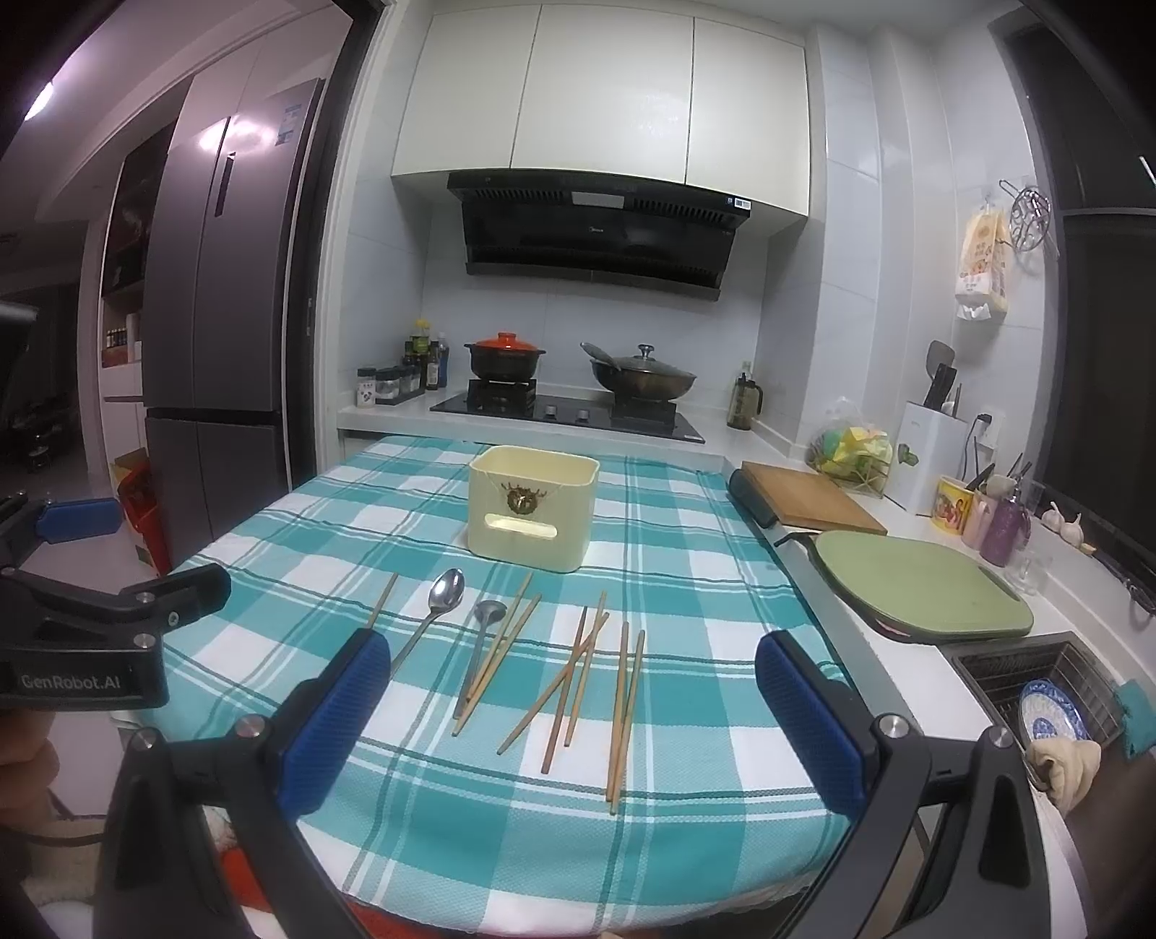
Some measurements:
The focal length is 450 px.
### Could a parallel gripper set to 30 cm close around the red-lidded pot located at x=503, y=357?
Yes

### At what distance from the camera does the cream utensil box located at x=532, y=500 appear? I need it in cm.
About 54.5 cm

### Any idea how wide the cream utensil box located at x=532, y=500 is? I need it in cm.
About 16.1 cm

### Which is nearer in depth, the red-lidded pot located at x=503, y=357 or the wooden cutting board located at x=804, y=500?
The wooden cutting board

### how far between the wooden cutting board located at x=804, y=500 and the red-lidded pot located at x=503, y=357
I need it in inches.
About 35.3 in

